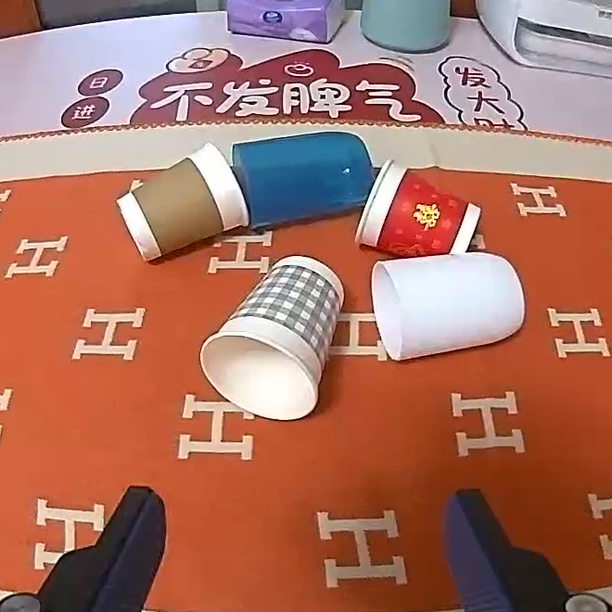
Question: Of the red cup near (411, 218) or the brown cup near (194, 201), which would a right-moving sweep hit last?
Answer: the red cup

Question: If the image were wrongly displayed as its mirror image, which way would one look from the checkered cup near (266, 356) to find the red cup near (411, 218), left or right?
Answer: left

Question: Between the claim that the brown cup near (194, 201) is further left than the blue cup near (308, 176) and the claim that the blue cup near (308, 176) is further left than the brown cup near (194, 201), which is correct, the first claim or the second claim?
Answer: the first claim

